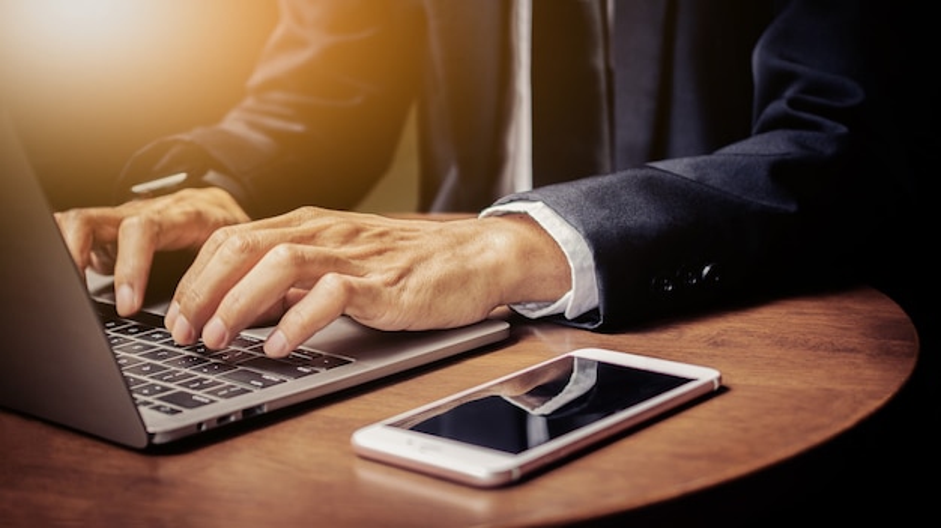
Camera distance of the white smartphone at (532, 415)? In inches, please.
around 20.8 in

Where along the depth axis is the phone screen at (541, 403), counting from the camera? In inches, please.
around 21.3 in

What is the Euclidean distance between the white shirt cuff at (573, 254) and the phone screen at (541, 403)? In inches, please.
around 5.8 in

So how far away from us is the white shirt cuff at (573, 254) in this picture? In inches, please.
around 26.6 in

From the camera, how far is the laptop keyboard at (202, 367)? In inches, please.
around 23.0 in

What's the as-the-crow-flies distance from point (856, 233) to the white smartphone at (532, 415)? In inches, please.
around 12.5 in

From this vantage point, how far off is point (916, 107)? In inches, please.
around 32.7 in

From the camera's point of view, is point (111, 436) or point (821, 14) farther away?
point (821, 14)

